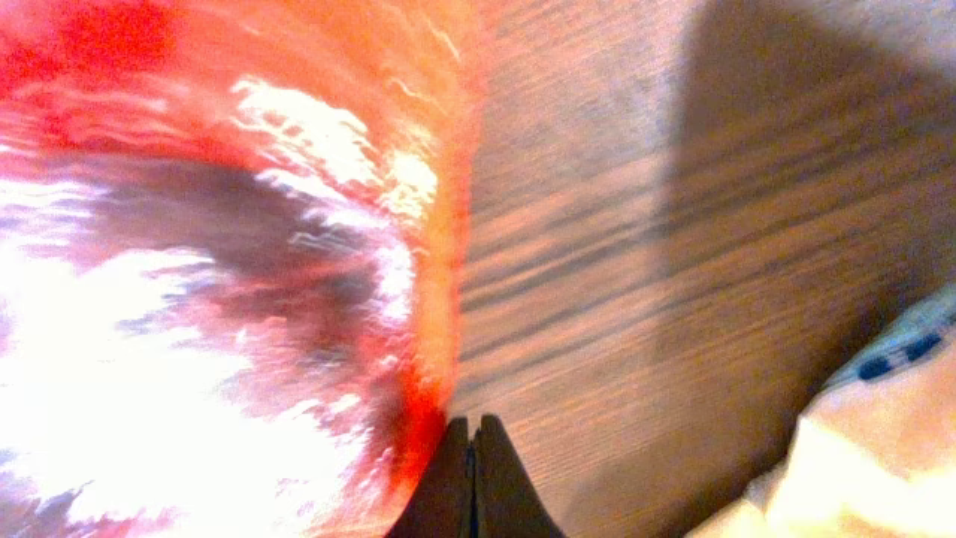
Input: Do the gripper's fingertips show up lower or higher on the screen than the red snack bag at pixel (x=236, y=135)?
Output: Lower
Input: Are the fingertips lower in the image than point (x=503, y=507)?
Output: Nope
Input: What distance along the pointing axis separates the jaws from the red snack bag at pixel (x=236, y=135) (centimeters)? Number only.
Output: 1.0
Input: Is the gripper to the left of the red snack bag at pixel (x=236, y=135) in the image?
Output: Nope
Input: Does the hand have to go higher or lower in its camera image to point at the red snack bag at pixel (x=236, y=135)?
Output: up
